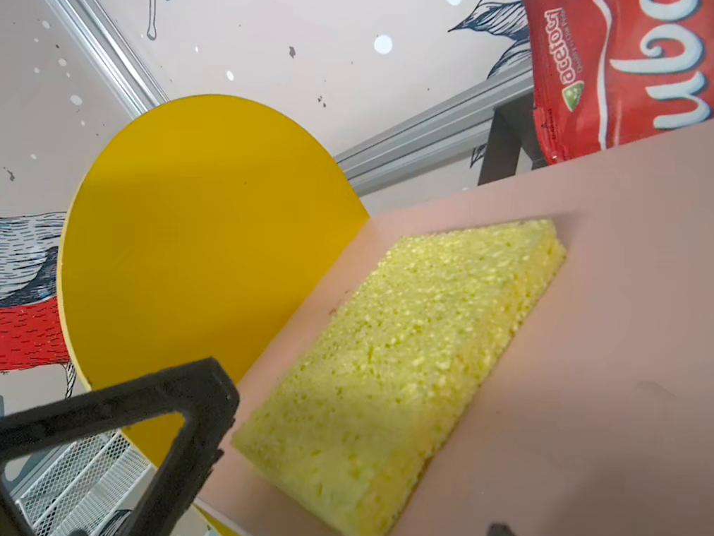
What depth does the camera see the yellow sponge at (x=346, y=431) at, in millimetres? 150 mm
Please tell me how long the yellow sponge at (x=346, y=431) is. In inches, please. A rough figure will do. 5 in
